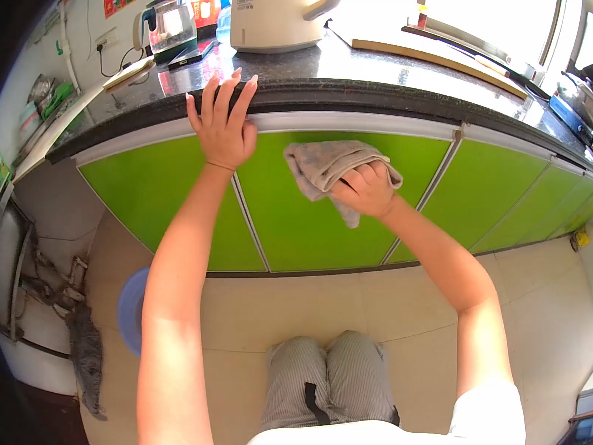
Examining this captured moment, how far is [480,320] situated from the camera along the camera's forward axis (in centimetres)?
20.5

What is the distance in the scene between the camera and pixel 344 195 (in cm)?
29.3

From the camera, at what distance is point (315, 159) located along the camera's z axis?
0.951ft

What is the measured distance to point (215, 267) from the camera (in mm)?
1136

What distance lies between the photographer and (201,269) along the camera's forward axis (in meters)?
0.26

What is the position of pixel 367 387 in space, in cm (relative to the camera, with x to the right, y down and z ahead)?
(18.4, 47.3, 50.1)

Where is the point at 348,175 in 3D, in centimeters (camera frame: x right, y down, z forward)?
(6.5, -5.9, 27.6)

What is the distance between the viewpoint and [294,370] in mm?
553

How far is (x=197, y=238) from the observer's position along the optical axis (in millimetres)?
263

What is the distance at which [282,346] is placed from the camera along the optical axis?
0.64 meters

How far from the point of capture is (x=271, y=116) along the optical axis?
318 mm
